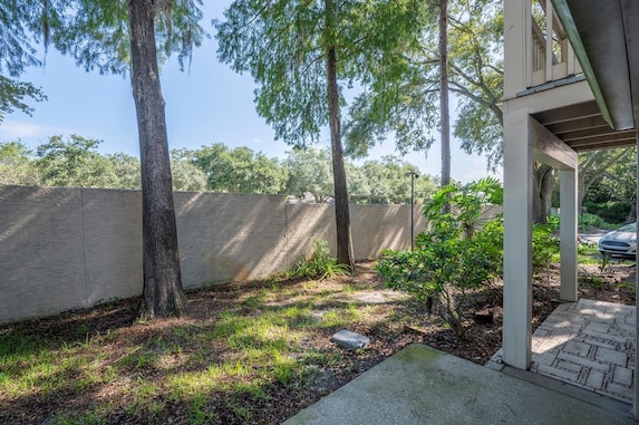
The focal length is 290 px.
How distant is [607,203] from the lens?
23536mm

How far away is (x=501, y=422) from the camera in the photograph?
1.87 m

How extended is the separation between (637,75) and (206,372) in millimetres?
3149

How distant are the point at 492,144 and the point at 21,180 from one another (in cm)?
2196

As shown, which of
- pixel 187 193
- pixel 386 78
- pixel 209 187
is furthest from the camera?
pixel 209 187

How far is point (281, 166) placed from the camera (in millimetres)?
24498

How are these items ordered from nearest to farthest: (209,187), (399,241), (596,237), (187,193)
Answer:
(187,193), (399,241), (596,237), (209,187)

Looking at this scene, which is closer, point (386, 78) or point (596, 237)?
point (386, 78)

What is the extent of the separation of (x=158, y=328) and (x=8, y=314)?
176 cm

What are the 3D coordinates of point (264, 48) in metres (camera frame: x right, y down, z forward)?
(-1.10, -3.26, 5.81)

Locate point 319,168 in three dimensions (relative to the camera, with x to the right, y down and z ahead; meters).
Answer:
(-0.07, -3.77, 25.43)

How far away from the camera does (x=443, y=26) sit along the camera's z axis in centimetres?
623

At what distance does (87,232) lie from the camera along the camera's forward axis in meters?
3.73

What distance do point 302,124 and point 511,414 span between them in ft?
19.3

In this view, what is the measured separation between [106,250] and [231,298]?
6.14 feet

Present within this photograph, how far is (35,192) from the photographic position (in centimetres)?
333

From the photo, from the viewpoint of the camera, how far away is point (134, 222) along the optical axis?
415 centimetres

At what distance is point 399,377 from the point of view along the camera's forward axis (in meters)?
2.35

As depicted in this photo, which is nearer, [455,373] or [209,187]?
[455,373]

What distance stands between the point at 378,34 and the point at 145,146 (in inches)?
175

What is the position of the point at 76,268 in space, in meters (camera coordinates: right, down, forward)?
(-3.19, 0.73, 3.64)

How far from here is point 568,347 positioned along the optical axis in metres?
2.90
